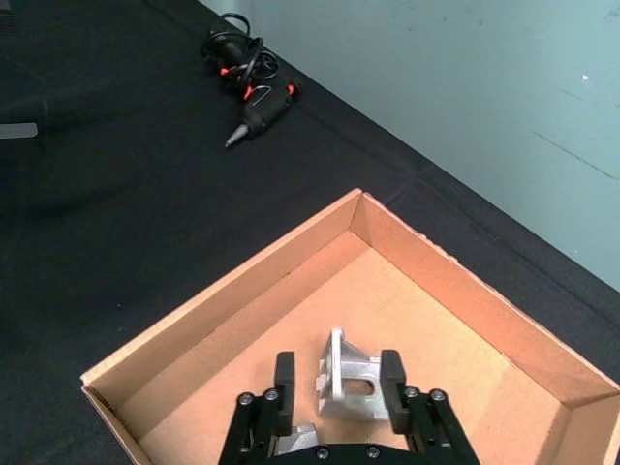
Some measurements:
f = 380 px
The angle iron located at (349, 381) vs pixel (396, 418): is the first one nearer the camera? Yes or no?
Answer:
No.
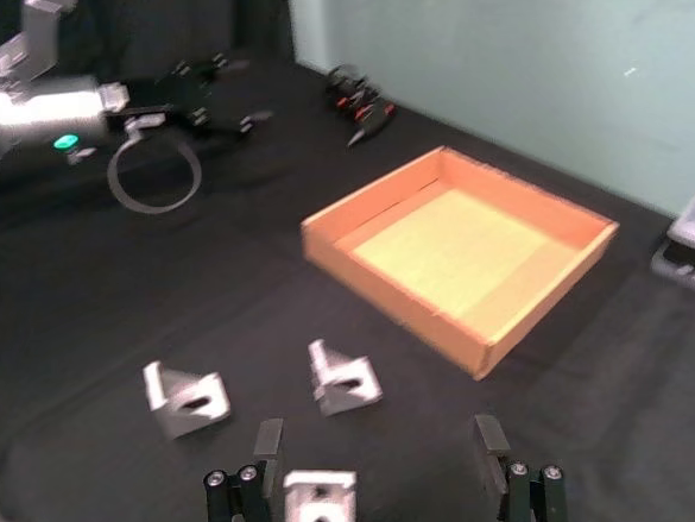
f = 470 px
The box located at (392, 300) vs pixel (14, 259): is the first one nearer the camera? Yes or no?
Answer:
Yes.
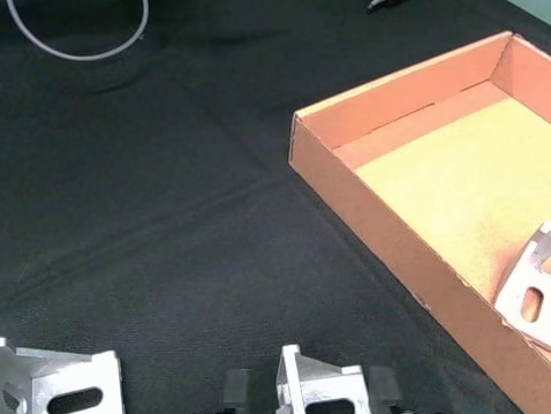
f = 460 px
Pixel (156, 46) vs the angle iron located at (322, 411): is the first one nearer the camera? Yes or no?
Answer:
No.
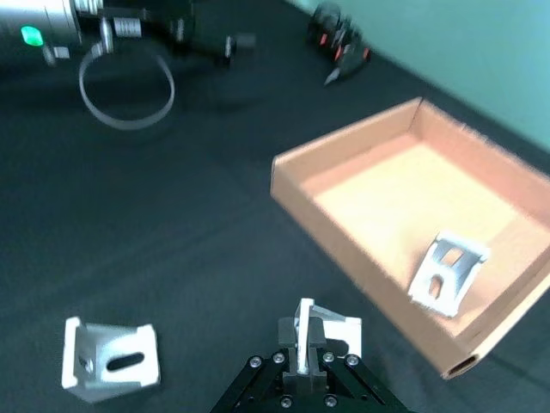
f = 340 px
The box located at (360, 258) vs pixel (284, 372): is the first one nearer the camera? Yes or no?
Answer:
No.
